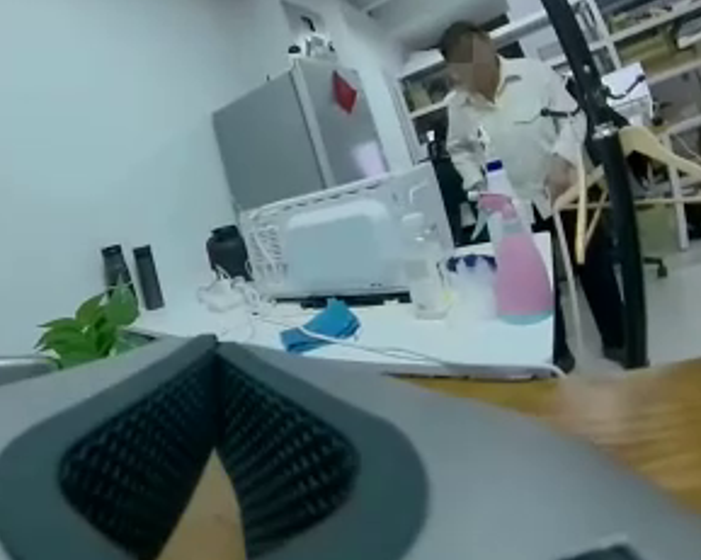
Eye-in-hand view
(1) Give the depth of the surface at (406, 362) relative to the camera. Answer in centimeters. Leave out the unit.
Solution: 54.4
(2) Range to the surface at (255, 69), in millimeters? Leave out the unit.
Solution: 1697
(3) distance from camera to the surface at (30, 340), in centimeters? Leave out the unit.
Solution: 85.1
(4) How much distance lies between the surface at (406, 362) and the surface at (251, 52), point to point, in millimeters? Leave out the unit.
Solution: 1827
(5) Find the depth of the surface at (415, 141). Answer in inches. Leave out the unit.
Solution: 130.8
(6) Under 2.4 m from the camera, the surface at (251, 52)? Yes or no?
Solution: yes
